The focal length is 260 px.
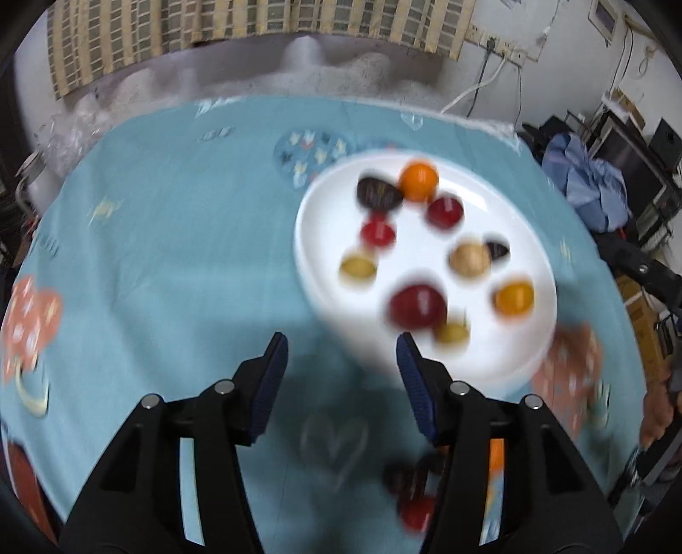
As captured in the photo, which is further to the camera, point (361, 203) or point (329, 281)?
point (361, 203)

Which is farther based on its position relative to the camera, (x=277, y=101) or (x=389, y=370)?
(x=277, y=101)

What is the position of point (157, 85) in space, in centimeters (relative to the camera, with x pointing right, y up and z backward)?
(-64.3, 64.8, -56.7)

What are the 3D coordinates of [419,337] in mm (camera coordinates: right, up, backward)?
(59, -50, -185)

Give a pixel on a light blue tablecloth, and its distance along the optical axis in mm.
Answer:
(171, 256), 194 mm

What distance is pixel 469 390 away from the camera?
0.07m

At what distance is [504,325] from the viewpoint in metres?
0.20

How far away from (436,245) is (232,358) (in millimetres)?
201

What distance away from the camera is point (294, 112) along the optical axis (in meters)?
0.34

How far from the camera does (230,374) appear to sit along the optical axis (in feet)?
0.51

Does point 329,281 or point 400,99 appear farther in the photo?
point 400,99

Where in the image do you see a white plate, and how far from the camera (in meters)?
(307, 239), 0.193 meters

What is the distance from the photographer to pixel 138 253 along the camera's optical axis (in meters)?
0.19

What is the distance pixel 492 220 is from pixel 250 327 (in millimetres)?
271

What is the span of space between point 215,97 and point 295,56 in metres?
0.32

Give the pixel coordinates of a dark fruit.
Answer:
(378, 194)

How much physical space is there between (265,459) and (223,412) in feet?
0.35

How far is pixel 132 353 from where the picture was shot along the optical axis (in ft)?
0.47

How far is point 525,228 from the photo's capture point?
9.47 inches

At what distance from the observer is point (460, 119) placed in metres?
0.45
